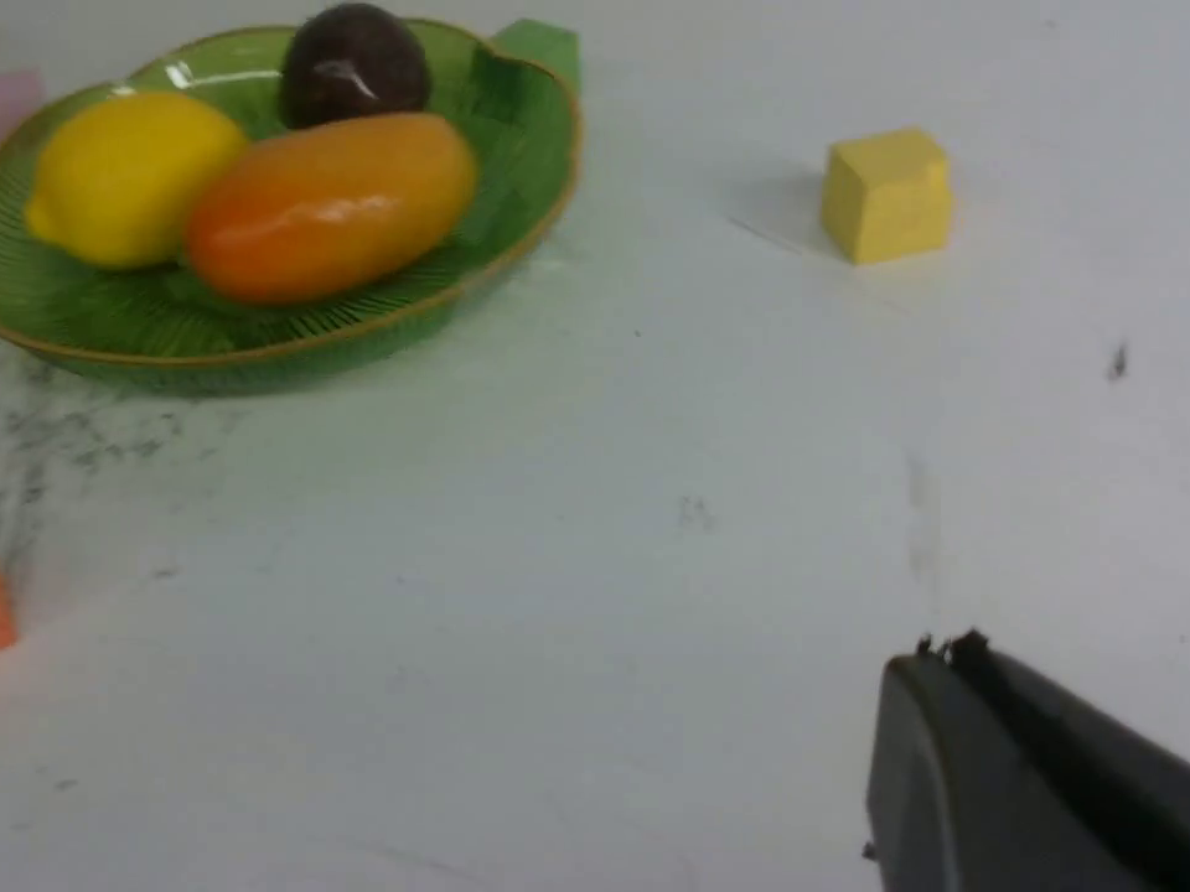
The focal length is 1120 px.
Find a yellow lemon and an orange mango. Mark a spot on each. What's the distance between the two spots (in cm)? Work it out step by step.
Yellow lemon: at (134, 156), depth ≈ 40.2 cm
Orange mango: at (343, 196), depth ≈ 38.1 cm
Gap in the image plane ≈ 7.9 cm
Depth gap = 40.2 - 38.1 = 2.1 cm
Straight-line distance = √(gap in the image plane² + depth gap²) = √(7.9² + 2.1²) = 8.2 cm
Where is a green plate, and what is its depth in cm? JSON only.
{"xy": [134, 330], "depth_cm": 42.5}
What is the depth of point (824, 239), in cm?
42.9
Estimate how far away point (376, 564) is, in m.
0.337
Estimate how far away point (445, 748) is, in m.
0.288
